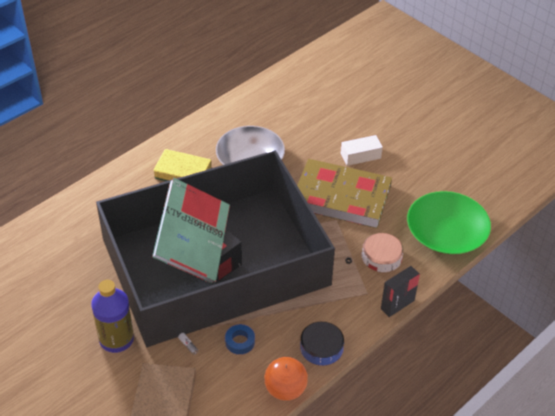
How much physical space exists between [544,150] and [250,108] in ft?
2.318

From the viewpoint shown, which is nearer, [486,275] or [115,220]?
[115,220]

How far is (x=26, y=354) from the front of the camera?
188.4 cm

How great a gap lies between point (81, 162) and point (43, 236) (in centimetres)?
138.0

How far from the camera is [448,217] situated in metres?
2.131

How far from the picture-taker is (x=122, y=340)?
1867 millimetres

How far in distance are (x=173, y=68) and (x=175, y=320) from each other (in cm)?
207.4

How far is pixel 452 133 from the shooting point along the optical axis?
7.614 feet

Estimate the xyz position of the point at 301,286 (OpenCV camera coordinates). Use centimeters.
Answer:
(4.8, 15.8, 196.1)

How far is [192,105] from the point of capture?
364.6 centimetres

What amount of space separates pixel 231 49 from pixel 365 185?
72.78 inches

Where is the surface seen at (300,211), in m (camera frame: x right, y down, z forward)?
(0.048, 0.006, 2.039)

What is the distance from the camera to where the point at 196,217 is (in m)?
1.955

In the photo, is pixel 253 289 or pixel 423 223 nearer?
pixel 253 289

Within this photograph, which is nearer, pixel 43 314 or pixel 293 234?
pixel 43 314

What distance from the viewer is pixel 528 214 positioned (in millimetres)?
2148

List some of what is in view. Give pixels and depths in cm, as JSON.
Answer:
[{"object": "box", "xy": [400, 291], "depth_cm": 190.9}]

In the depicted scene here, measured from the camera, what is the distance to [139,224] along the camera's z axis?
2082 millimetres
